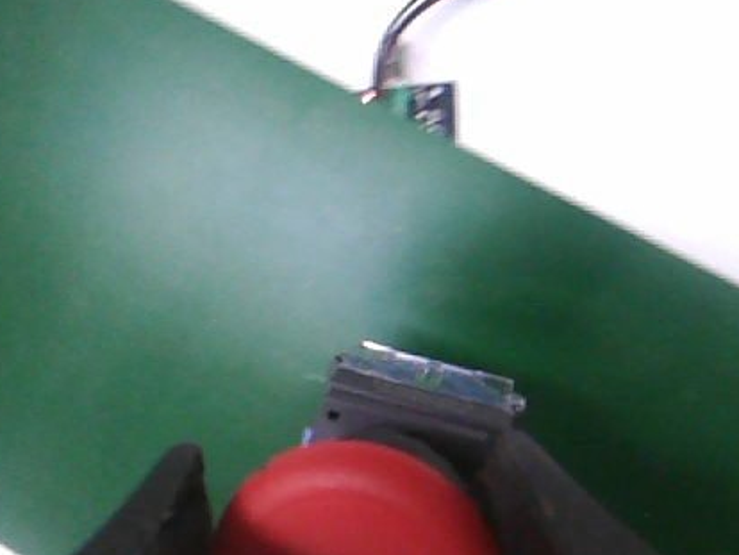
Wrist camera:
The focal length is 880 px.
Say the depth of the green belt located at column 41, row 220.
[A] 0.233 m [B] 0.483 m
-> A
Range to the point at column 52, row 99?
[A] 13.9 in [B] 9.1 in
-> B
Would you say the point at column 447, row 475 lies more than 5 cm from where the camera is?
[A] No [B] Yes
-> B
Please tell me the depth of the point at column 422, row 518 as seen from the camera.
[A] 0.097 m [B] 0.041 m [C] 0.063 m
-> A
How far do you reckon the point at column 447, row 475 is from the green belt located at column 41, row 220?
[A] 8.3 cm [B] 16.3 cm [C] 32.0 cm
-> B
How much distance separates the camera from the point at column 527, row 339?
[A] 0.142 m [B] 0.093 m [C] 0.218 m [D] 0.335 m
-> C
